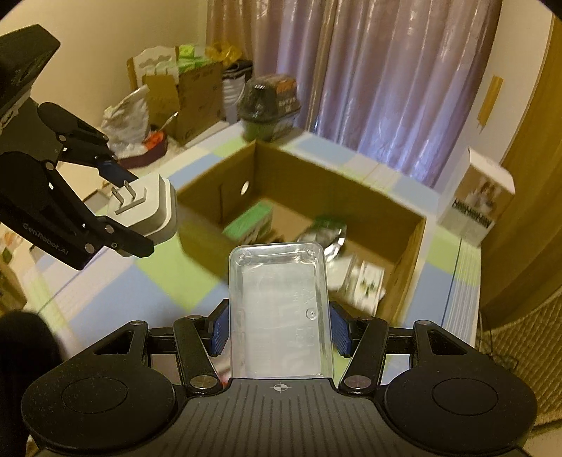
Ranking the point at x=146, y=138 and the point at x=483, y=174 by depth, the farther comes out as the point at x=146, y=138.
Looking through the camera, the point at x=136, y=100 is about 926 millimeters away.
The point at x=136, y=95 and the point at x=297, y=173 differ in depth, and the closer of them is the point at x=297, y=173.
